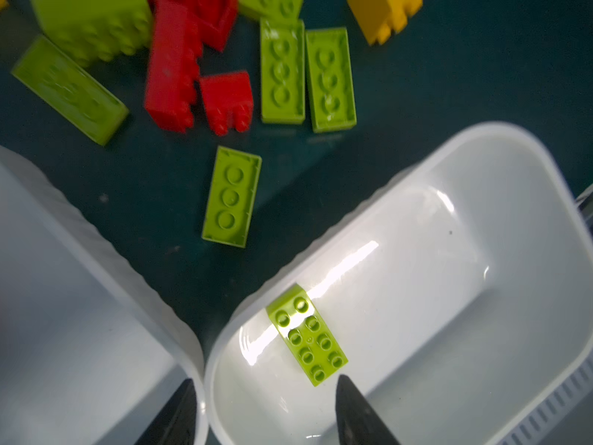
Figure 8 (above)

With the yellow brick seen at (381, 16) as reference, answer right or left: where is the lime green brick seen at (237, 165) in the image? left
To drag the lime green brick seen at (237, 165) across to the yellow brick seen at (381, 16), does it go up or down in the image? up
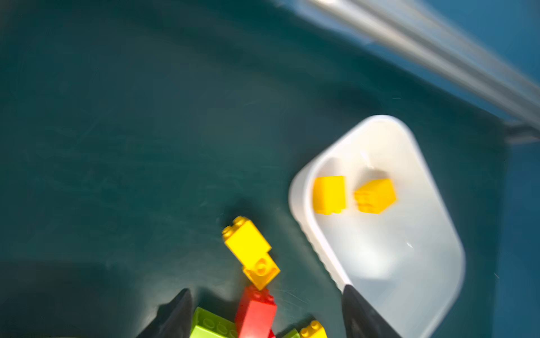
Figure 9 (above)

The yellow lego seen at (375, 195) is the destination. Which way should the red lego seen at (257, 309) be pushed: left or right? right
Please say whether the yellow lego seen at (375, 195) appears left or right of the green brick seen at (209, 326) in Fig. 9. right
